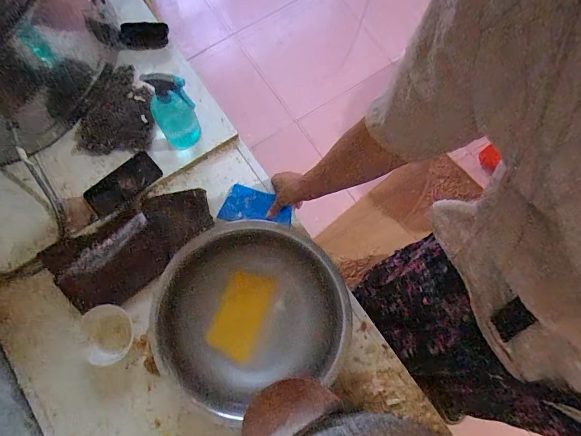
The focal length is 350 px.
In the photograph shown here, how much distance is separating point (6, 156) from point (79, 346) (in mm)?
420

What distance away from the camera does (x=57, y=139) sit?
28.51 inches

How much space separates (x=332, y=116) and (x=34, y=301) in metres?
1.221

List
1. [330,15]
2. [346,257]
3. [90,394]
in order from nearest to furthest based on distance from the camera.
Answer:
[90,394], [346,257], [330,15]

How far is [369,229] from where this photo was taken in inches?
52.31

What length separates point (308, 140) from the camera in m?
1.522

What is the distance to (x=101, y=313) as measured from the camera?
65.4 centimetres

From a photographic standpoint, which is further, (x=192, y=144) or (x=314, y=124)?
(x=314, y=124)

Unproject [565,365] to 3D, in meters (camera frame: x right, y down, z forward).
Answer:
(0.300, 0.162, 0.394)

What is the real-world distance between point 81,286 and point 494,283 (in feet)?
2.314

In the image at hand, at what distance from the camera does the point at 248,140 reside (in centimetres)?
143.3

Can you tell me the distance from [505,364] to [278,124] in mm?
1162

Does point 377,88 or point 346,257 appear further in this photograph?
point 377,88

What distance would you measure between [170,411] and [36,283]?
1.203 ft

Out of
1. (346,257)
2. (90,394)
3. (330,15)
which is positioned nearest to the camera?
(90,394)

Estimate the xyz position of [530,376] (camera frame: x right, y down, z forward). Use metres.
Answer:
(0.310, 0.206, 0.464)

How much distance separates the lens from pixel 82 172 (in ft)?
2.415

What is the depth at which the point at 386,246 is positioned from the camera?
51.63 inches

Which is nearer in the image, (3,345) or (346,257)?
(3,345)

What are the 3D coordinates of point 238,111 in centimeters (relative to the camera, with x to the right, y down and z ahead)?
(-21.5, -43.1, 144.0)

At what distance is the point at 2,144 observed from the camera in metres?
0.689

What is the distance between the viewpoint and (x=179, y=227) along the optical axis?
720 millimetres

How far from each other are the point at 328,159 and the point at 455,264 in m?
0.247
